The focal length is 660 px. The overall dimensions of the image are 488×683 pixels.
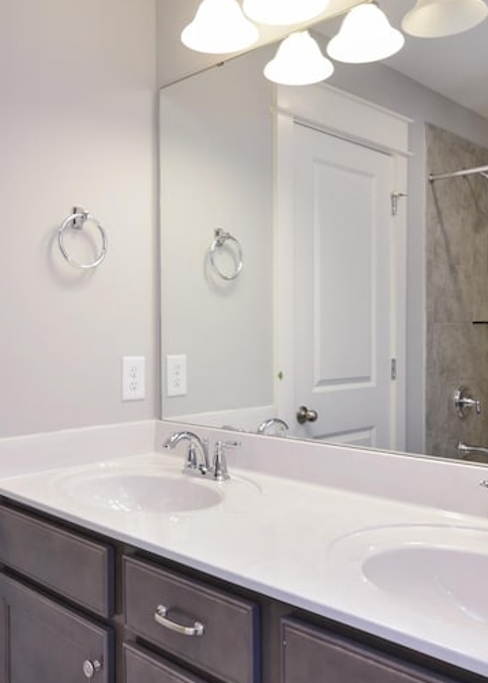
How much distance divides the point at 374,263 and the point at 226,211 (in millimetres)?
518

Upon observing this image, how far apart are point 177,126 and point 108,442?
94 cm

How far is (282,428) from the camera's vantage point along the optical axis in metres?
1.67

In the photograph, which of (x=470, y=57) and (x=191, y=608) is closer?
(x=191, y=608)

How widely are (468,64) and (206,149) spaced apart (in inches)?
30.5

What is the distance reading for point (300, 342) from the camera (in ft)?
5.50

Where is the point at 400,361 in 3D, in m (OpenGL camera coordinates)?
(0.35, -0.05, -1.50)

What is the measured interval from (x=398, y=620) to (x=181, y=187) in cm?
148

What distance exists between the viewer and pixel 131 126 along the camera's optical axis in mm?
1949

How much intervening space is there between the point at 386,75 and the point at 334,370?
2.19 ft

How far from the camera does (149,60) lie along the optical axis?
202 centimetres

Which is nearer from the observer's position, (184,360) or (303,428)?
(303,428)

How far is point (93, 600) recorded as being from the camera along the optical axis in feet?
4.01

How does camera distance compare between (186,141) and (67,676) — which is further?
(186,141)

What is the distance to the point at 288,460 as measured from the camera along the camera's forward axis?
1.63 m

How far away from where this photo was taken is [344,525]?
3.97ft

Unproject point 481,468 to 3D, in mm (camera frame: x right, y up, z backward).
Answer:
(466, -252, -1294)

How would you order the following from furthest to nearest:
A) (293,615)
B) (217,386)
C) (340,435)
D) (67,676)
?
(217,386)
(340,435)
(67,676)
(293,615)

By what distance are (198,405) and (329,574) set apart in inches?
39.6

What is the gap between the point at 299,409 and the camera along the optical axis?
165 cm

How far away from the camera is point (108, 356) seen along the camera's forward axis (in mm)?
1851

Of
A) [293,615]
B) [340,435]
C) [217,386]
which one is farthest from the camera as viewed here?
[217,386]

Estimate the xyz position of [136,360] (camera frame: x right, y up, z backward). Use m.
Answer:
(-0.32, -0.06, -1.92)
